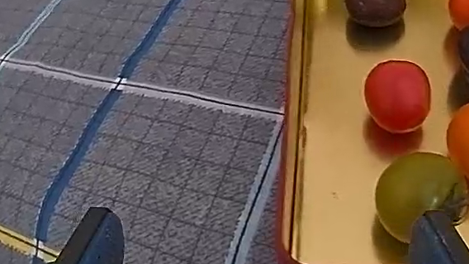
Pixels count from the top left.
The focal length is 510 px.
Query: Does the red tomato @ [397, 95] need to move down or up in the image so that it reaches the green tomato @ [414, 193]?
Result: down
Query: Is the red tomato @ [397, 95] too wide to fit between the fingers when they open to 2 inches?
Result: no
